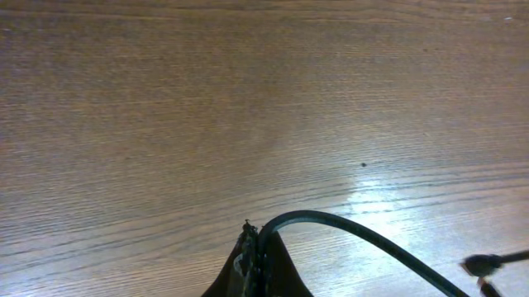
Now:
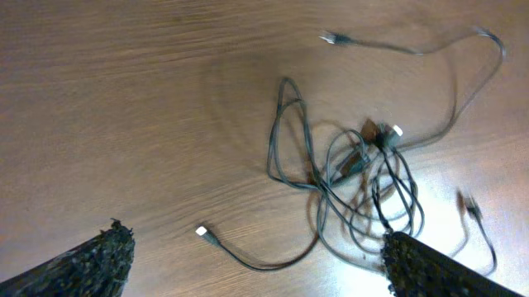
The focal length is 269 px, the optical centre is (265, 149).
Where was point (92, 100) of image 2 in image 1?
[57, 49]
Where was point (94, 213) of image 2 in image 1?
[45, 216]
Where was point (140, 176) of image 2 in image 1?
[118, 170]
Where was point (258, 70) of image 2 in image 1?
[305, 43]
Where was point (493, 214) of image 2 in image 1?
out of view
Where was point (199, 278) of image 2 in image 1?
out of view
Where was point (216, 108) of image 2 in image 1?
[240, 88]
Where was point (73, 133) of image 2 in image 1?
[20, 95]
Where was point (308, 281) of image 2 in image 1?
out of view
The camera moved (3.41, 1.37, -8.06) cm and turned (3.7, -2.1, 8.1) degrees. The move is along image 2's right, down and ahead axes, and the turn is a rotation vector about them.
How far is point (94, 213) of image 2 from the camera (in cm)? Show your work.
Same point in image 1: (45, 216)
Lens distortion: small
Corrected for the turn = (45, 216) rotated by (-3.7, 2.1, -8.1) degrees = (69, 262)
Disparity in y = 262 − 213 = 49 px
Pixels from centre = 262 − 149 = 113 px
Depth = (focal length × move down − pixels from centre × move ahead) ÷ disparity = (269 × 1.37 − 113 × (-8.06)) ÷ 49 = (368.53 − (-910.78)) ÷ 49 = 1279.31 ÷ 49 = 26.1 cm
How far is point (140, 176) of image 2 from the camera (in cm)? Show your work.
Same point in image 1: (118, 170)
Lens distortion: small
Corrected for the turn = (118, 170) rotated by (-3.7, 2.1, -8.1) degrees = (135, 207)
Disparity in y = 207 − 176 = 31 px
Pixels from centre = 207 − 149 = 58 px
Depth = (focal length × move down − pixels from centre × move ahead) ÷ disparity = (269 × 1.37 − 58 × (-8.06)) ÷ 31 = (368.53 − (-467.48)) ÷ 31 = 836.01 ÷ 31 = 27.0 cm
